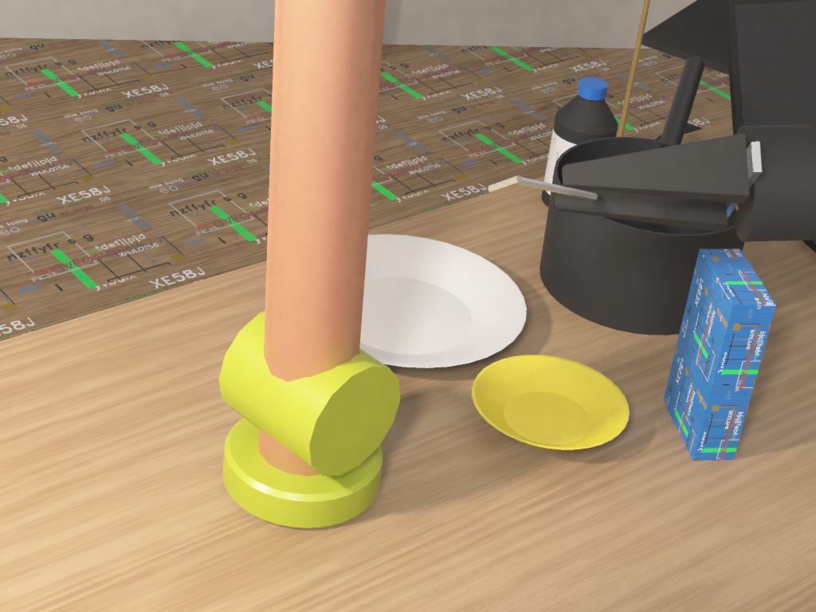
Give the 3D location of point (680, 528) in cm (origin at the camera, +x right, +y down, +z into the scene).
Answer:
(22.6, 18.4, 135.2)

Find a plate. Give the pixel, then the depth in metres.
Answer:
(550, 402), 1.475 metres

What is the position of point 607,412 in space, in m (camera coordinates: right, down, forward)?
(0.178, 0.095, 1.457)

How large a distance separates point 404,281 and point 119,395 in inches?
13.17

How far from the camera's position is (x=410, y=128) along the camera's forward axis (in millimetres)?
3695

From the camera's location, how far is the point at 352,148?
44.97 inches

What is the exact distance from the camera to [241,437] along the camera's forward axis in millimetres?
1333

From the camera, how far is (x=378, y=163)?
3537 millimetres

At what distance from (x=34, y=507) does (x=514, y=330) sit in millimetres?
485

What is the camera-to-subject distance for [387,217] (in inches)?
131.72

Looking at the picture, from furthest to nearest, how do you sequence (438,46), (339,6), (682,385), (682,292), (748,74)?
1. (438,46)
2. (748,74)
3. (682,292)
4. (682,385)
5. (339,6)

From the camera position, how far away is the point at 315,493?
1.284 m

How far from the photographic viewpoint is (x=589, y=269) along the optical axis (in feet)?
5.181

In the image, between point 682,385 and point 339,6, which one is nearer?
point 339,6

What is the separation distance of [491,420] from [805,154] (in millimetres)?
415

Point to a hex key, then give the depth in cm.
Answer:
(542, 186), 113.7 cm

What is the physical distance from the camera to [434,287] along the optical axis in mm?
1618

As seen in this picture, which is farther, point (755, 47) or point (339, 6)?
point (755, 47)

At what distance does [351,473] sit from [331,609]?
0.125 meters
